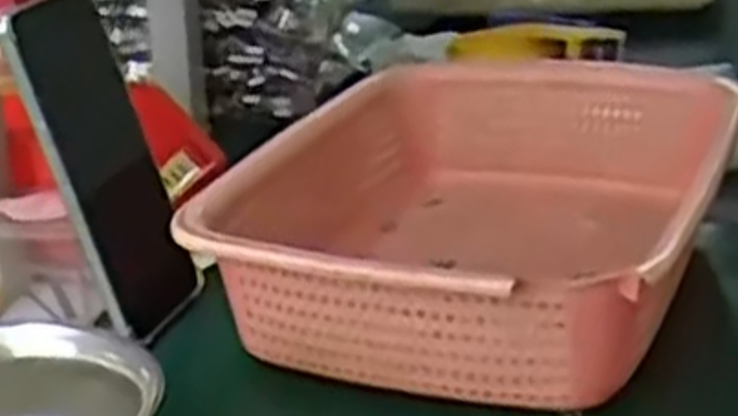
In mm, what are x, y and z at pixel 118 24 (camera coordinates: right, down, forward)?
(-189, -138, 921)

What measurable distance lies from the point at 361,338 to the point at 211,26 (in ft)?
1.484

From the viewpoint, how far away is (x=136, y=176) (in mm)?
609

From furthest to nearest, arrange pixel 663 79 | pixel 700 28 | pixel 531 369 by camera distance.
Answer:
1. pixel 700 28
2. pixel 663 79
3. pixel 531 369

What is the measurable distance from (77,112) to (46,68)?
0.086ft

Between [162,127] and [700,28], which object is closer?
[162,127]

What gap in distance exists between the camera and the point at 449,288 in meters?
0.466

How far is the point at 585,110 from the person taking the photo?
0.714 meters

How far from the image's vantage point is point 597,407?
0.493m

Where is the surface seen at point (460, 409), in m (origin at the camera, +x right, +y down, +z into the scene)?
(0.038, 0.083, 0.506)

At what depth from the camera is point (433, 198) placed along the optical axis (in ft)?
2.308

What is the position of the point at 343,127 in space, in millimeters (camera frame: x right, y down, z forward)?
(-15, -47, 714)

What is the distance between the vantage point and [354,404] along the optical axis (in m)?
0.528

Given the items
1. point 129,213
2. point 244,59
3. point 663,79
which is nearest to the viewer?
point 129,213

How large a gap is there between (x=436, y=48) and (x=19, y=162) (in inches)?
18.42

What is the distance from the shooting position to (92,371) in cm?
44.2

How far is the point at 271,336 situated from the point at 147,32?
0.438 metres

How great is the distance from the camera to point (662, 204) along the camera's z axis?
0.715 metres

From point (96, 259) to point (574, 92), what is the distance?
301mm

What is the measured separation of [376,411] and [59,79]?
21.3cm

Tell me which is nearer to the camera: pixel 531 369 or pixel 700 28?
pixel 531 369

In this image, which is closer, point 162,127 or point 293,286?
point 293,286

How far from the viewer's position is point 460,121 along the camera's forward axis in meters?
0.736
